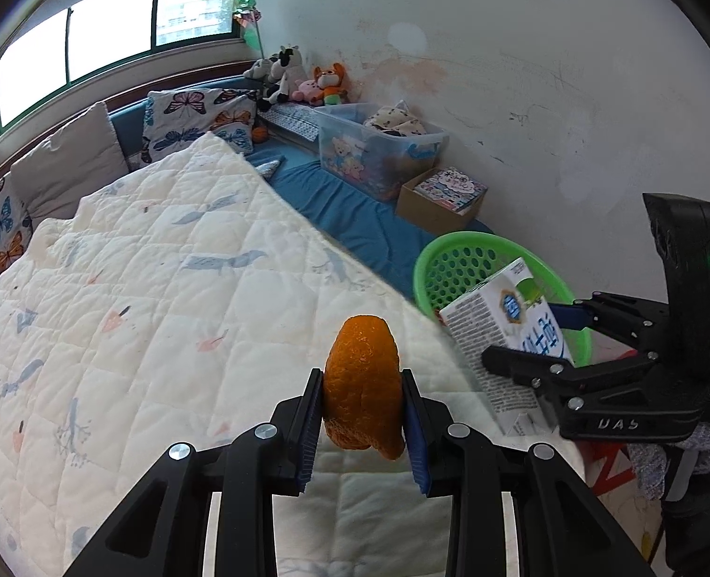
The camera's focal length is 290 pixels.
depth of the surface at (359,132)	84.3 centimetres
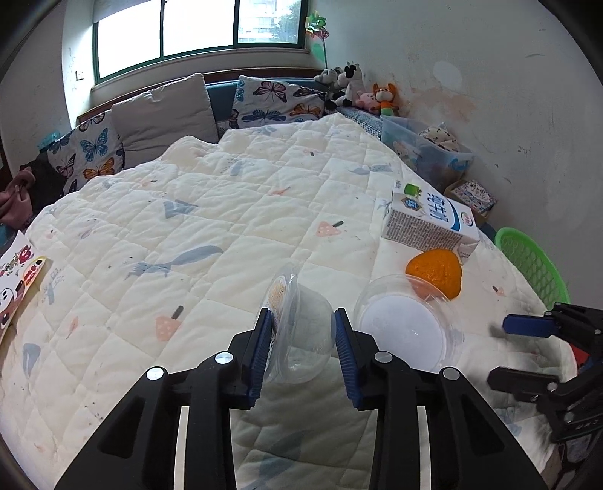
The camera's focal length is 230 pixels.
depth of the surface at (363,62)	115.3 centimetres
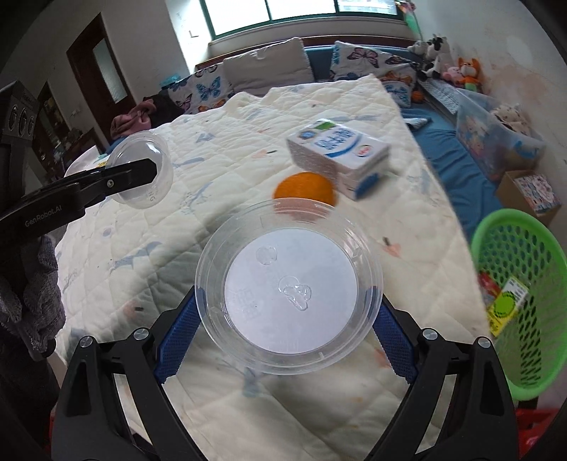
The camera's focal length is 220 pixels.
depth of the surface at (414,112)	95.1 centimetres
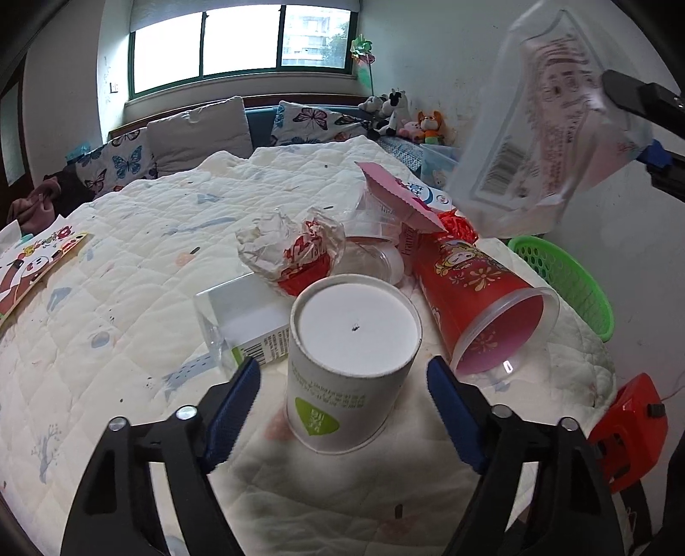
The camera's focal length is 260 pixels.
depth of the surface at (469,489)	11.3 centimetres
